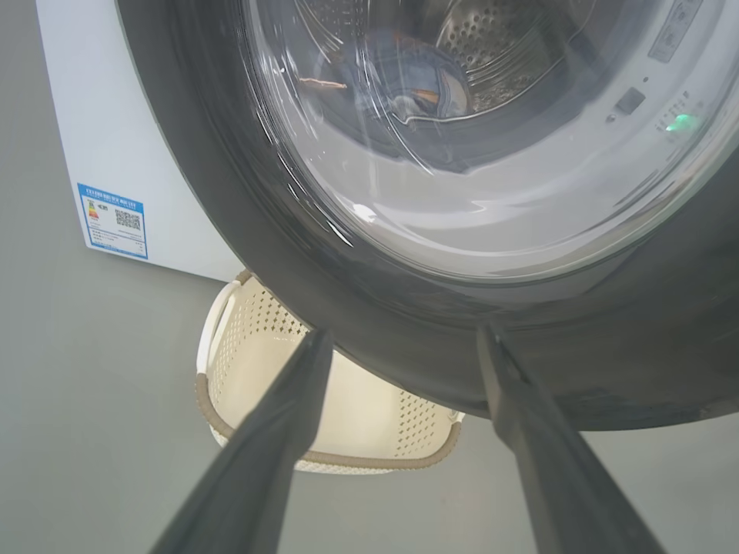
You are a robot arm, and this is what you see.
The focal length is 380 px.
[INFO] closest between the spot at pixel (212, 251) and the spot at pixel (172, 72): The spot at pixel (172, 72).
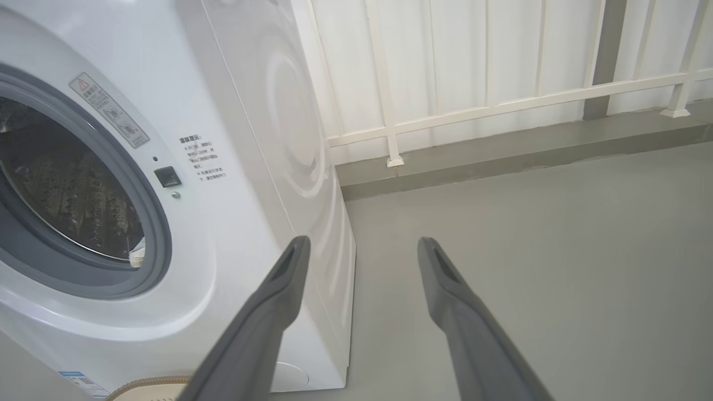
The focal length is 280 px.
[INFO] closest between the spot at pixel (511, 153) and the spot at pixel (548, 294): The spot at pixel (548, 294).
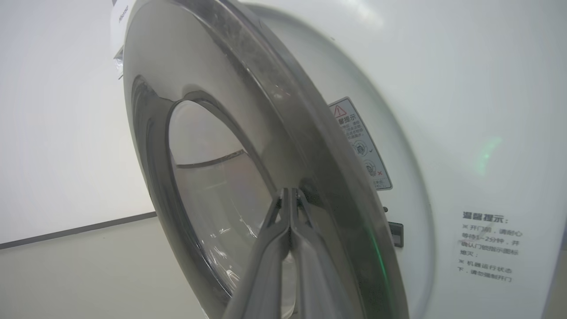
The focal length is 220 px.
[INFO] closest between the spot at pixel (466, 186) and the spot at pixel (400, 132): The spot at pixel (466, 186).
